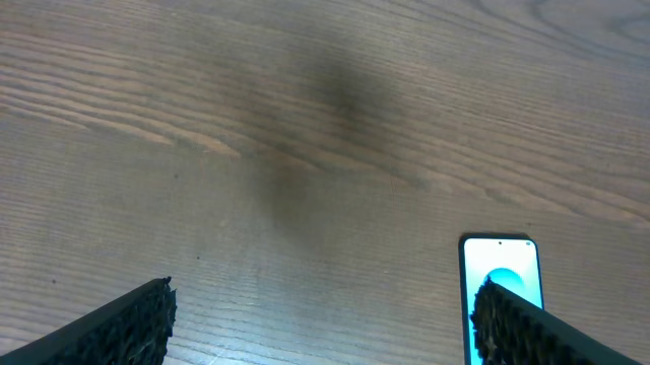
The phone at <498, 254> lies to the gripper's right.
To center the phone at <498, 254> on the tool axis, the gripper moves 0.159 metres to the right and 0.122 metres down.
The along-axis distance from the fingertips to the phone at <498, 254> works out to 0.174 metres.
